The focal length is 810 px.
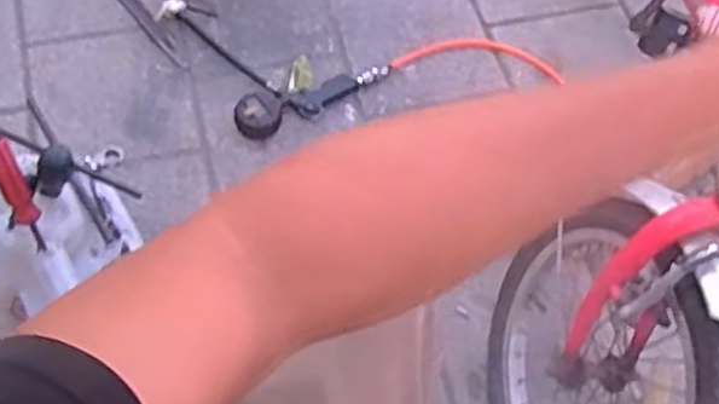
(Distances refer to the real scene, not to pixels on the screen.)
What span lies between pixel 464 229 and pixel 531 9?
1.129 m

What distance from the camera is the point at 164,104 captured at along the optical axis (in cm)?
124.8

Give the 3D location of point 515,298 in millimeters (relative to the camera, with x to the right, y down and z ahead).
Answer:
(194, 121, 1059)

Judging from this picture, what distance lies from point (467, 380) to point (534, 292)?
6.18 inches

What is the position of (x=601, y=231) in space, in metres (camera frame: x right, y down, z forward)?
(0.269, 0.032, 0.947)

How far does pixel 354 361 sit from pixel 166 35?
87.9cm

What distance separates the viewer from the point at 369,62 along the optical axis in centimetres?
132.9

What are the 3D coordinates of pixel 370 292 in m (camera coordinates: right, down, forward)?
(0.004, 0.039, 0.362)

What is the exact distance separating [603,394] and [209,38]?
796 millimetres

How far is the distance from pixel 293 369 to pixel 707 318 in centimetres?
43.6

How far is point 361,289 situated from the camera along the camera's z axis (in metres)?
0.359

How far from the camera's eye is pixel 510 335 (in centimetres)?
106.2

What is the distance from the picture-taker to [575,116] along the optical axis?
0.354 metres

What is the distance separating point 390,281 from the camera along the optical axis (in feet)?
1.188

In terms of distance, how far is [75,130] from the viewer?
3.986ft

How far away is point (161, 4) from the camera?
1.312m

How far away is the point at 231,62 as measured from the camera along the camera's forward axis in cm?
129.3

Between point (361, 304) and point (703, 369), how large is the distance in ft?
1.777
